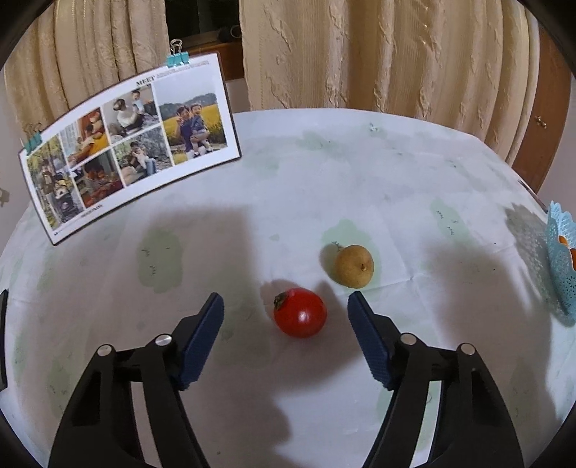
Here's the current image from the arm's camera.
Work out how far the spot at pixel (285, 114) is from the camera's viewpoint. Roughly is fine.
It's about 31cm away.
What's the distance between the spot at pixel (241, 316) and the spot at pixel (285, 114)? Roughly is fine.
About 30cm, straight-line.
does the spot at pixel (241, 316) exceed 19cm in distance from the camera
nope
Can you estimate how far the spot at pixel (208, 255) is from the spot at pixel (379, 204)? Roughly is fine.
Around 16cm, point to point.
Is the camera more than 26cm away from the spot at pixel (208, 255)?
nope
